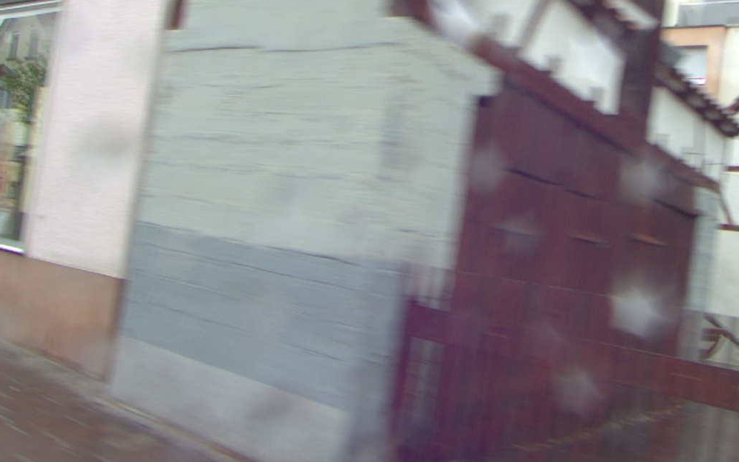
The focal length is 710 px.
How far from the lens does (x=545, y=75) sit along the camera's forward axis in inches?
205

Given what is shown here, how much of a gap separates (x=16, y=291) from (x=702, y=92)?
278 inches

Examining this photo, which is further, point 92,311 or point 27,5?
point 27,5

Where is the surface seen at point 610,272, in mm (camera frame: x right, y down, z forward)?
(2294, 380, 6554)

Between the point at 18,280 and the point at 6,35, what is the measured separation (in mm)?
2489

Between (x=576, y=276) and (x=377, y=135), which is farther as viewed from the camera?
(x=576, y=276)

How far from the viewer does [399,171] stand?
4122 mm

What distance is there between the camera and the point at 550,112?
5.37 meters

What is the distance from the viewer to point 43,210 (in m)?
6.62

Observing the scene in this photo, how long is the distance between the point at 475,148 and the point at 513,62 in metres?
0.73

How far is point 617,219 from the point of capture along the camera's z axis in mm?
6594

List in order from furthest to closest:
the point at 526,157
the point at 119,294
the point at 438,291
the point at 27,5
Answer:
the point at 27,5, the point at 119,294, the point at 526,157, the point at 438,291

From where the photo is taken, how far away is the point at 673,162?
24.7ft

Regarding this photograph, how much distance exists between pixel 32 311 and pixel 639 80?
19.5 ft

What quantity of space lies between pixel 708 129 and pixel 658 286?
207 cm

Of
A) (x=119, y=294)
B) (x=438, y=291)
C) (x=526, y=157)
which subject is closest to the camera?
(x=438, y=291)

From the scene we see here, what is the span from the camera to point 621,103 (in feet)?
21.1

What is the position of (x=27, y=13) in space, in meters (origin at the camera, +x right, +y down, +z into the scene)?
(-3.18, -1.97, 7.14)

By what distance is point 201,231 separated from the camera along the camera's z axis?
4.92m

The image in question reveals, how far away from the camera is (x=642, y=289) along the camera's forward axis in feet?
23.9

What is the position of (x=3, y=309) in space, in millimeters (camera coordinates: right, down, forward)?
(-3231, 669, 6794)

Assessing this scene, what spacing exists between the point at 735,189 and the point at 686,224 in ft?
23.2

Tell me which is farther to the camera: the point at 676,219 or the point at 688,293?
the point at 688,293
